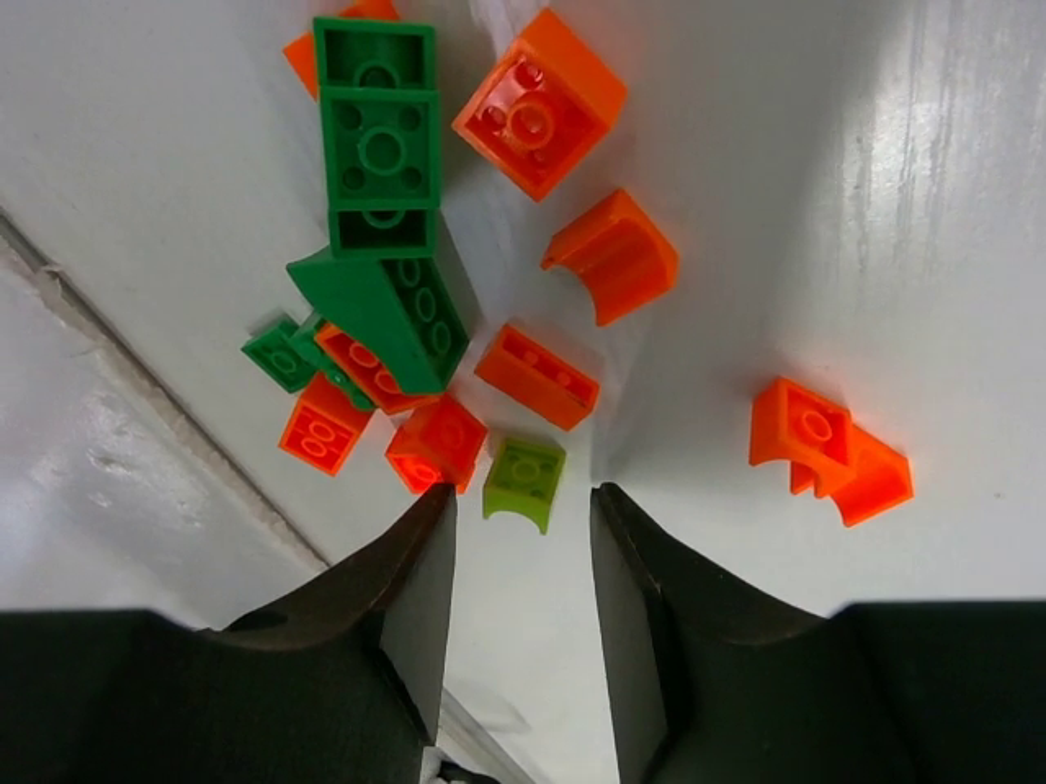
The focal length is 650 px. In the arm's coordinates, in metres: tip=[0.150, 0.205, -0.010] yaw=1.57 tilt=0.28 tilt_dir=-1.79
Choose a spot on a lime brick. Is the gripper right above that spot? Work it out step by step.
Lime brick: pixel (523, 474)
Where the gripper would land: (522, 493)
Offset right in the picture ≈ -0.001 m
Offset up in the picture ≈ 0.003 m
Picture right, in the arm's axes = (cos(yaw), sin(yaw)) = (cos(1.57), sin(1.57)) = (0.001, 1.000)
Picture up, in the arm's axes = (-sin(yaw), cos(yaw)) = (-1.000, 0.001)
Move = offset right × picture right + offset up × picture up = -0.001 × (0.001, 1.000) + 0.003 × (-1.000, 0.001) = (-0.003, -0.001) m
Target = tip + move = (0.150, 0.205) + (-0.003, -0.001) = (0.147, 0.204) m
Length of the move = √((-0.003)² + (-0.001)²) = 0.003 m
Lined up (within 0.02 m)? 0.003 < 0.02, so yes
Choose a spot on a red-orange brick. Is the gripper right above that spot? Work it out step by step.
Red-orange brick: pixel (437, 446)
Where the gripper would land: (522, 493)
Offset right in the picture ≈ -0.018 m
Offset up in the picture ≈ 0.015 m
Picture right, in the arm's axes = (cos(yaw), sin(yaw)) = (cos(1.57), sin(1.57)) = (0.001, 1.000)
Picture up, in the arm's axes = (-sin(yaw), cos(yaw)) = (-1.000, 0.001)
Move = offset right × picture right + offset up × picture up = -0.018 × (0.001, 1.000) + 0.015 × (-1.000, 0.001) = (-0.015, -0.018) m
Target = tip + move = (0.150, 0.205) + (-0.015, -0.018) = (0.135, 0.187) m
Length of the move = √((-0.015)² + (-0.018)²) = 0.023 m
Lined up (within 0.02 m)? 0.023 ≥ 0.02, so no
